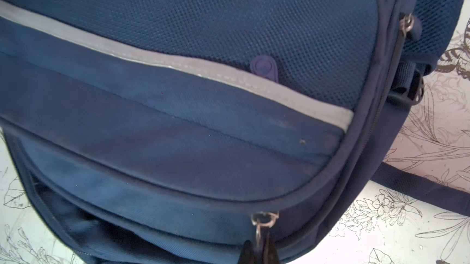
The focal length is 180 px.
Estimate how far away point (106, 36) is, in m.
0.094
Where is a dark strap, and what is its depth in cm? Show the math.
Location: (448, 198)
Edge pixels: (421, 200), (428, 179)
Apparent span = sqrt((428 - 421)**2 + (200 - 179)**2) = 22 px
Actual span ~ 2.3 cm
Distance = focal length * actual span / apparent span = 180 * 2.3 / 22 = 18.8 cm
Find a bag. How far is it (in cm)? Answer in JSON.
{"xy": [200, 111], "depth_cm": 7.9}
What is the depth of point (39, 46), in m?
0.097
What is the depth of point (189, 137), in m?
0.080
